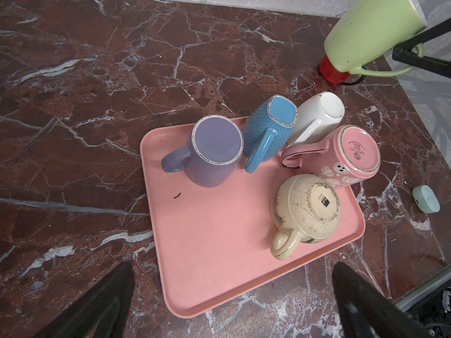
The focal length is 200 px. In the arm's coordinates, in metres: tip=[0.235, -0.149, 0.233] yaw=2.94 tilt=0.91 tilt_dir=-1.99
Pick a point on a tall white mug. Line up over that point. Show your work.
Tall white mug: pixel (321, 112)
Where the gripper would land: (192, 262)
Gap right in the picture ≈ 0.186 m
Gap up in the picture ≈ 0.213 m
Picture right, in the arm's axes = (cos(yaw), sin(yaw)) = (cos(2.94), sin(2.94)) = (-0.980, 0.200)
Picture up, in the arm's axes = (-sin(yaw), cos(yaw)) = (-0.200, -0.980)
Move = gap right × picture right + gap up × picture up = 0.186 × (-0.980, 0.200) + 0.213 × (-0.200, -0.980) = (-0.225, -0.172) m
Goal = tip + move = (0.235, -0.149) + (-0.225, -0.172) = (0.010, -0.321) m
Length of the move = √((-0.225)² + (-0.172)²) = 0.283 m
Lined up already (within 0.02 m)? 0.283 ≥ 0.02, so no
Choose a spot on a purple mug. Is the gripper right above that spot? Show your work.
Purple mug: pixel (208, 158)
Where the gripper would land: (192, 262)
Gap right in the picture ≈ 0.004 m
Gap up in the picture ≈ 0.117 m
Picture right, in the arm's axes = (cos(yaw), sin(yaw)) = (cos(2.94), sin(2.94)) = (-0.980, 0.200)
Picture up, in the arm's axes = (-sin(yaw), cos(yaw)) = (-0.200, -0.980)
Move = gap right × picture right + gap up × picture up = 0.004 × (-0.980, 0.200) + 0.117 × (-0.200, -0.980) = (-0.027, -0.114) m
Goal = tip + move = (0.235, -0.149) + (-0.027, -0.114) = (0.208, -0.263) m
Length of the move = √((-0.027)² + (-0.114)²) = 0.117 m
Lined up (within 0.02 m)? 0.117 ≥ 0.02, so no
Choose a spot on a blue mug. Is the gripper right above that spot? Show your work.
Blue mug: pixel (268, 127)
Where the gripper would land: (192, 262)
Gap right in the picture ≈ 0.091 m
Gap up in the picture ≈ 0.174 m
Picture right, in the arm's axes = (cos(yaw), sin(yaw)) = (cos(2.94), sin(2.94)) = (-0.980, 0.200)
Picture up, in the arm's axes = (-sin(yaw), cos(yaw)) = (-0.200, -0.980)
Move = gap right × picture right + gap up × picture up = 0.091 × (-0.980, 0.200) + 0.174 × (-0.200, -0.980) = (-0.124, -0.152) m
Goal = tip + move = (0.235, -0.149) + (-0.124, -0.152) = (0.111, -0.301) m
Length of the move = √((-0.124)² + (-0.152)²) = 0.196 m
Lined up (within 0.02 m)? 0.196 ≥ 0.02, so no
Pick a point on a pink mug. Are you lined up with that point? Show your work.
Pink mug: pixel (342, 158)
Where the gripper would land: (192, 262)
Gap right in the picture ≈ 0.195 m
Gap up in the picture ≈ 0.128 m
Picture right, in the arm's axes = (cos(yaw), sin(yaw)) = (cos(2.94), sin(2.94)) = (-0.980, 0.200)
Picture up, in the arm's axes = (-sin(yaw), cos(yaw)) = (-0.200, -0.980)
Move = gap right × picture right + gap up × picture up = 0.195 × (-0.980, 0.200) + 0.128 × (-0.200, -0.980) = (-0.217, -0.086) m
Goal = tip + move = (0.235, -0.149) + (-0.217, -0.086) = (0.018, -0.235) m
Length of the move = √((-0.217)² + (-0.086)²) = 0.233 m
Lined up (within 0.02 m)? 0.233 ≥ 0.02, so no
